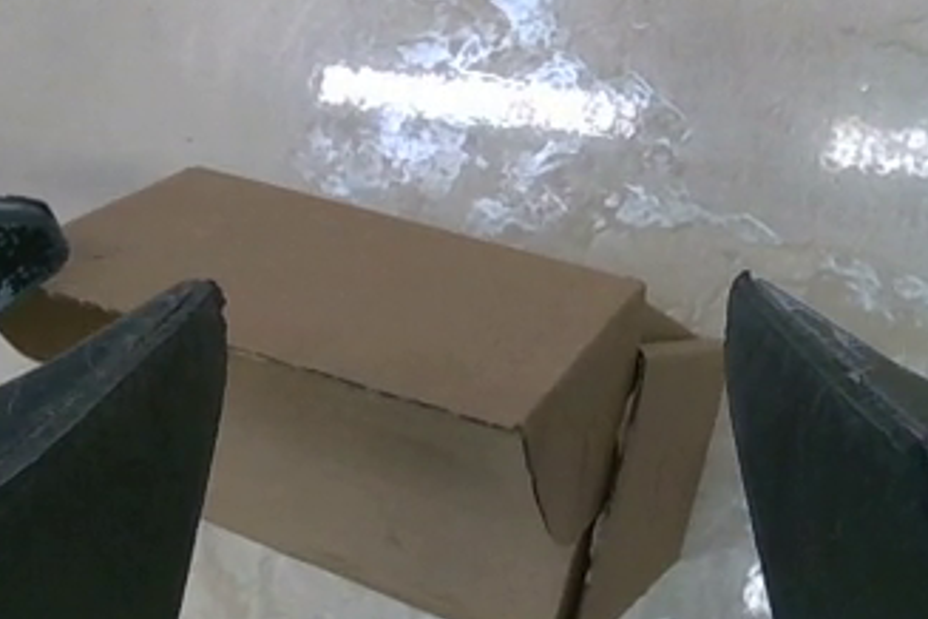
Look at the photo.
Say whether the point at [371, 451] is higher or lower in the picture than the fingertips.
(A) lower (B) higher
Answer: A
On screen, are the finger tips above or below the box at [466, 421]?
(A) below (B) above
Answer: B
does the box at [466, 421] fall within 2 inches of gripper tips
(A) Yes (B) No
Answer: A
